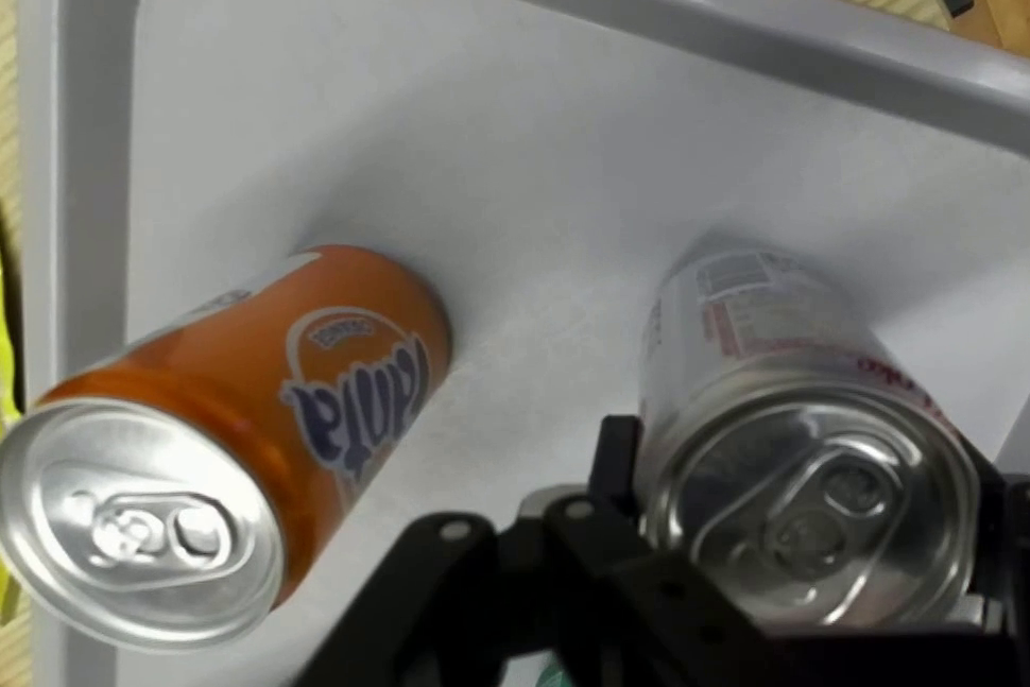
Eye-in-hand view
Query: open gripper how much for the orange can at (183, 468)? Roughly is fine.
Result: 2 inches
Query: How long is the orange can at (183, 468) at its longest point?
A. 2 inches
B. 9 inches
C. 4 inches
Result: C. 4 inches
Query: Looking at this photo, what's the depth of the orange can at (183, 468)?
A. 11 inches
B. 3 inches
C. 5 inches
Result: C. 5 inches
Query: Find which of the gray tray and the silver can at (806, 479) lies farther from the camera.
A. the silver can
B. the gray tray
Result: B. the gray tray
